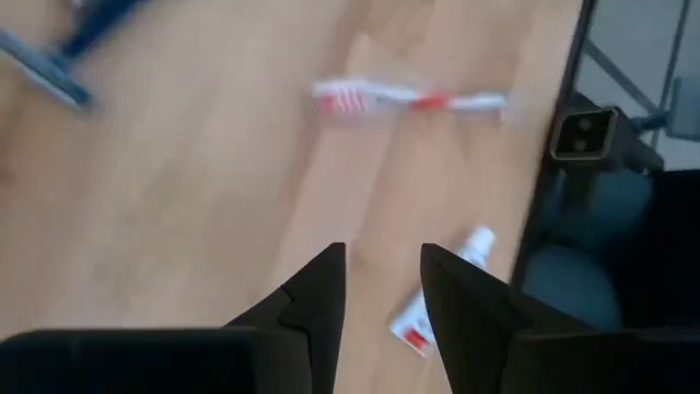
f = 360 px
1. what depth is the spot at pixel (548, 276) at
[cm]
31.5
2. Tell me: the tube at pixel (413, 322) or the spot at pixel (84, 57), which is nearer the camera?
spot at pixel (84, 57)
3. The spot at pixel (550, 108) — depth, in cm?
30.6
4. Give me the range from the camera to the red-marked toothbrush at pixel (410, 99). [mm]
240
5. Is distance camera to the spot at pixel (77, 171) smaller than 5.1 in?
No.
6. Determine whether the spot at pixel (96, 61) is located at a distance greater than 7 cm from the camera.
Yes.
